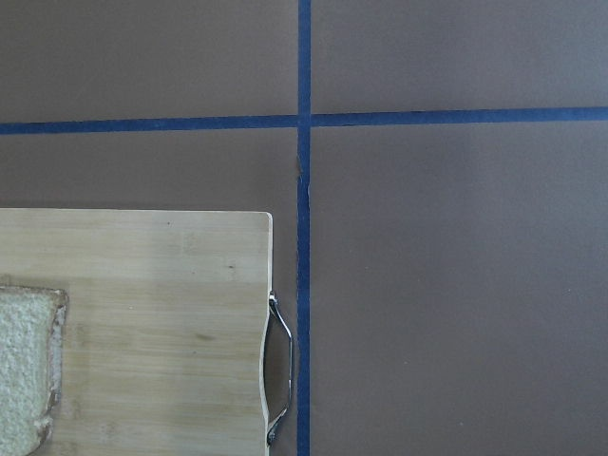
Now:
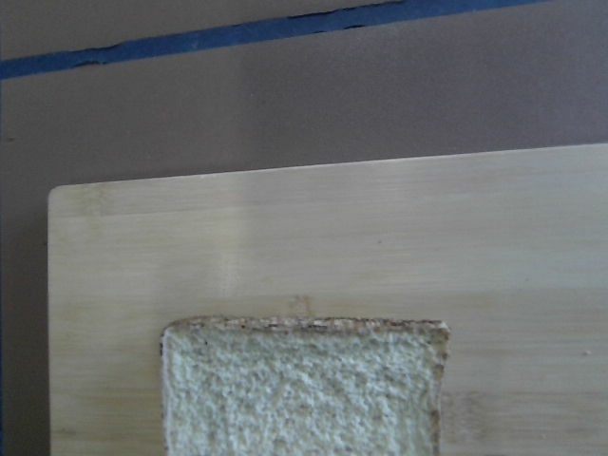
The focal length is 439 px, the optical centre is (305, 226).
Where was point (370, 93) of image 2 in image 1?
[56, 170]
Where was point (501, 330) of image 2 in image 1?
[94, 295]
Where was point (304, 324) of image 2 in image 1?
[0, 288]
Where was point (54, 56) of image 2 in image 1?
out of view
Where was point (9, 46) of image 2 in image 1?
out of view
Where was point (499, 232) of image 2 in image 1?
[98, 249]
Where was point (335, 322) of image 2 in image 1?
[12, 287]
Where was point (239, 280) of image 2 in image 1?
out of view
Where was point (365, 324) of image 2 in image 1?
[22, 289]
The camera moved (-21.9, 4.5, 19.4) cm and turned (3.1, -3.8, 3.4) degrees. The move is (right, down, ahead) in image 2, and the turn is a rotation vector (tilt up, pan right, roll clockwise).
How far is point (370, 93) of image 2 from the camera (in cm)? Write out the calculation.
In image 1: (56, 170)
Lens distortion: small
Corrected for the turn = (56, 170) rotated by (-3.1, 3.8, -3.4) degrees = (92, 209)
Disparity in x = 92 - 370 = -278 px
Pixels from centre = 92 - 305 = -213 px
Depth = (focal length · move right - pixels from centre · move ahead) / disparity = (439 · (-21.9) - (-213) · 19.4) / (-278) = (-9614.1 - (-4132.2)) / (-278) = -5481.9 / (-278) = 19.7 cm
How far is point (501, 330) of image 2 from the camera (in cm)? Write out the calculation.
In image 1: (94, 295)
Lens distortion: small
Corrected for the turn = (94, 295) rotated by (-3.1, 3.8, -3.4) degrees = (132, 329)
Disparity in x = 132 - 501 = -369 px
Pixels from centre = 132 - 305 = -173 px
Depth = (focal length · move right - pixels from centre · move ahead) / disparity = (439 · (-21.9) - (-173) · 19.4) / (-369) = (-9614.1 - (-3356.2)) / (-369) = -6257.9 / (-369) = 17.0 cm
